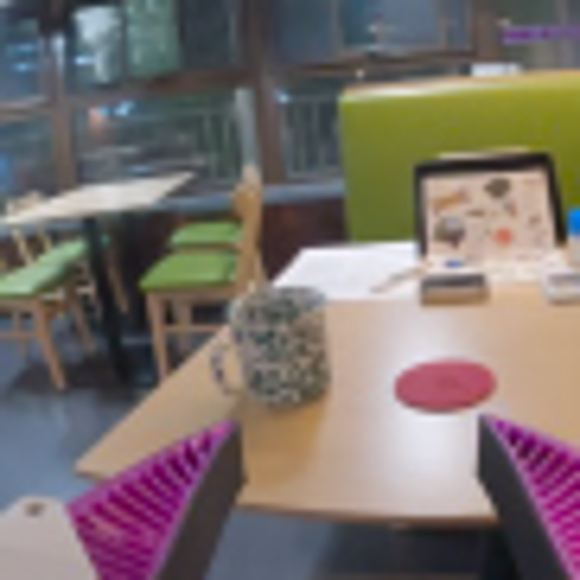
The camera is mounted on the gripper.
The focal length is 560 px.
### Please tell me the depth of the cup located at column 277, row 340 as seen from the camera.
483 millimeters

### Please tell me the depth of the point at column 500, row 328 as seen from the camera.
586 millimeters

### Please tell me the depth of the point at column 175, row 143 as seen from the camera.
3224 millimeters

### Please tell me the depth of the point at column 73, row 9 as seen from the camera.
2981 millimeters

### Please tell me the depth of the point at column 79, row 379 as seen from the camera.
2344 millimeters

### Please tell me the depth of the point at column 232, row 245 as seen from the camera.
2631 millimeters

